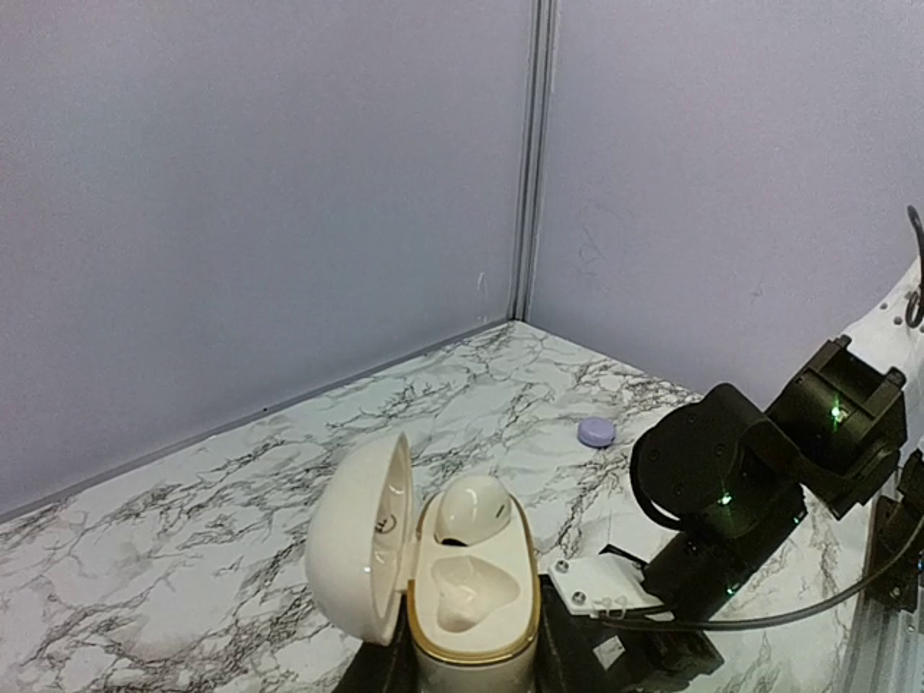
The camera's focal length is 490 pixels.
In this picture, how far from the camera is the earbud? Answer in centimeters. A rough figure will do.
I'd estimate 9 centimetres.
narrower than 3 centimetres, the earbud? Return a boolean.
True
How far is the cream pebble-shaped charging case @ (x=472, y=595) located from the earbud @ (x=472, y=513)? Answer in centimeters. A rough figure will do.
Best guess: 2 centimetres.
